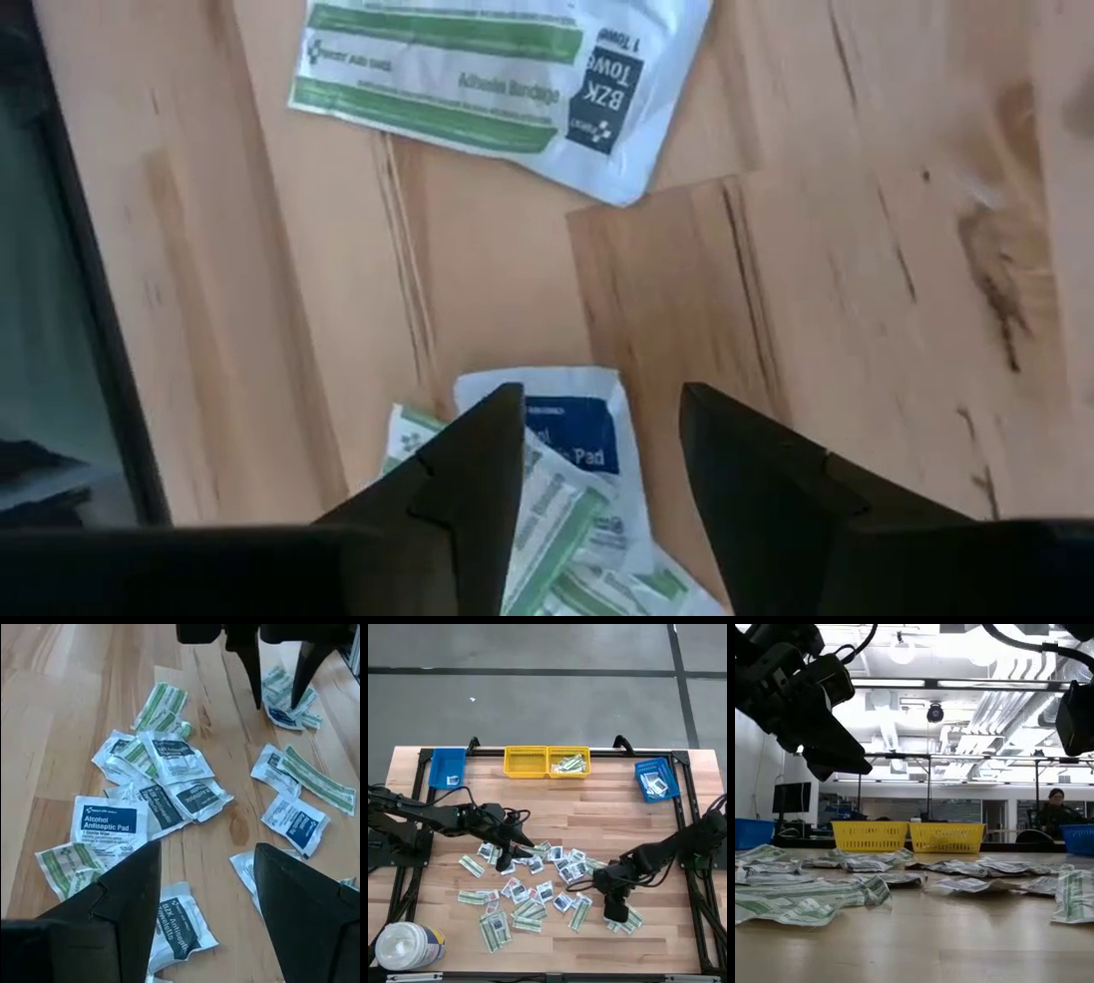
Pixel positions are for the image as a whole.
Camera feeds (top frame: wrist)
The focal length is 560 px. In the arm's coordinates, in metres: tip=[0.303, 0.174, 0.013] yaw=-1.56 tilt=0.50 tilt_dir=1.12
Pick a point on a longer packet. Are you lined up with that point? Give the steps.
Longer packet: at (496, 63)
Spot straight below the gripper: (642, 379)
Offset right in the image ≈ -0.033 m
Offset up in the image ≈ 0.071 m
Image right, in the arm's axes = (cos(yaw), sin(yaw)) = (cos(-1.56), sin(-1.56)) = (0.011, -1.000)
Image up, in the arm's axes = (-sin(yaw), cos(yaw)) = (1.000, 0.011)
Move = offset right · image right + offset up · image up = -0.033 · (0.011, -1.000) + 0.071 · (1.000, 0.011) = (0.071, 0.034) m
New position = tip + move = (0.303, 0.174) + (0.071, 0.034) = (0.374, 0.208) m
Distance to move = √(0.071² + 0.034²) = 0.079 m
Lined up (within 0.02 m)? 0.079 ≥ 0.02, so no
